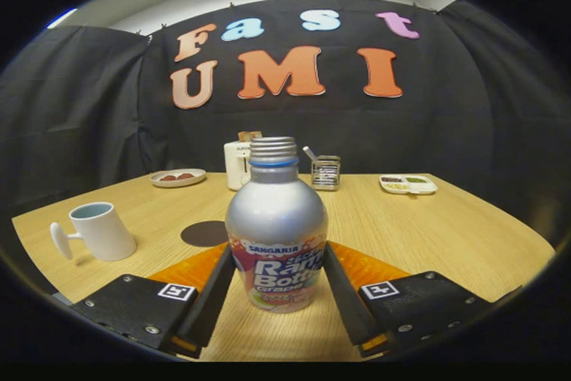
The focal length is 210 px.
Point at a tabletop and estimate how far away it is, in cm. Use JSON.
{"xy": [436, 235], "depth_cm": 24.5}
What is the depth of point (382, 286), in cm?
7.4
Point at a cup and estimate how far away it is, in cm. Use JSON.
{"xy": [101, 231], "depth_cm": 19.1}
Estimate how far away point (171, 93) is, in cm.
98.6
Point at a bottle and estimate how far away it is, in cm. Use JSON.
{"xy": [277, 228], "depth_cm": 10.6}
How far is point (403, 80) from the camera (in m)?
0.712
